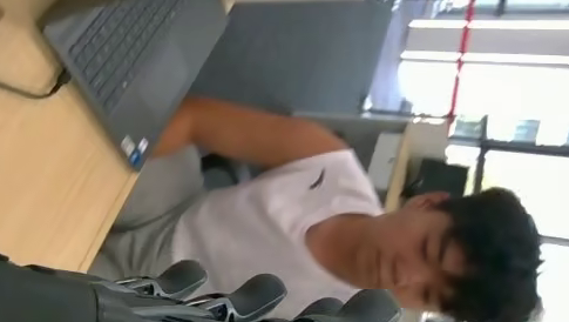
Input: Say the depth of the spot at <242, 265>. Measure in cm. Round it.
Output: approx. 85 cm
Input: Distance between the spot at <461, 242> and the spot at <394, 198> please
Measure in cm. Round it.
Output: approx. 181 cm
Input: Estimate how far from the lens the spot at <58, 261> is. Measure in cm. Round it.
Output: approx. 55 cm
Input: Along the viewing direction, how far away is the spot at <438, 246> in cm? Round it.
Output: approx. 68 cm
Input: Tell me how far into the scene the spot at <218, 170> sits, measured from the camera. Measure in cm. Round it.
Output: approx. 109 cm
